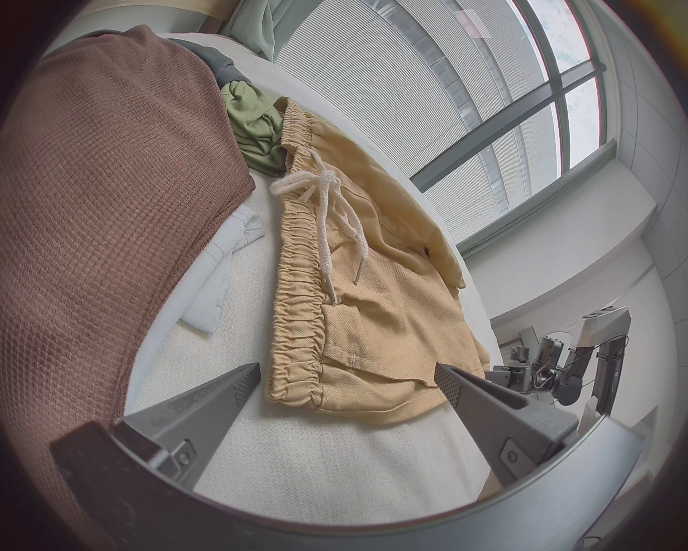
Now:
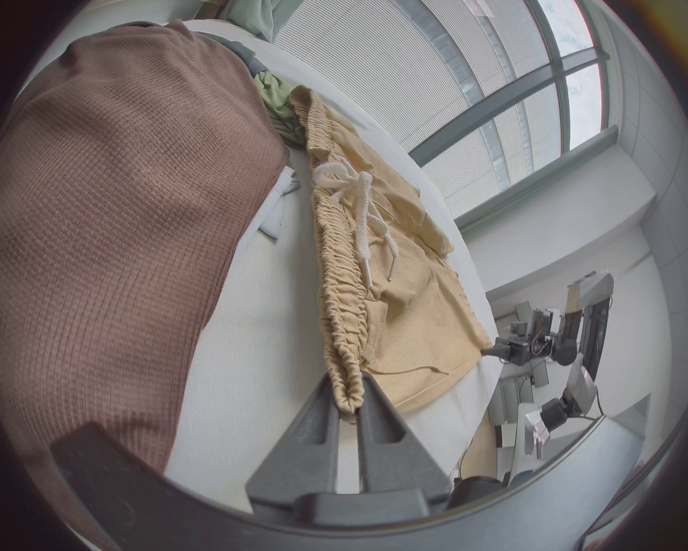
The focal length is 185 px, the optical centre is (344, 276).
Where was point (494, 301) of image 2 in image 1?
[498, 327]
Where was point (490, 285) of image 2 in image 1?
[494, 311]
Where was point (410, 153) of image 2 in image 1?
[410, 178]
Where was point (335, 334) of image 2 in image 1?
moved
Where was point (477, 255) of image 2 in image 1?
[480, 281]
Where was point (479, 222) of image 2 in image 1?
[480, 248]
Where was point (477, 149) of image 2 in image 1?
[476, 174]
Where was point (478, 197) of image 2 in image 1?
[479, 221]
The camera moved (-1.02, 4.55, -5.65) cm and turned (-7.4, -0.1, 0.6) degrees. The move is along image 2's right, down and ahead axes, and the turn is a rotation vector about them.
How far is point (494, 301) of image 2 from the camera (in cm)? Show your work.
Match in image 1: (498, 327)
Lens distortion: too large to triangulate
Estimated depth ≈ 196.0 cm
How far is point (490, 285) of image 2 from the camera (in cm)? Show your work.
Match in image 1: (494, 311)
Lens distortion: too large to triangulate
Estimated depth ≈ 164.5 cm
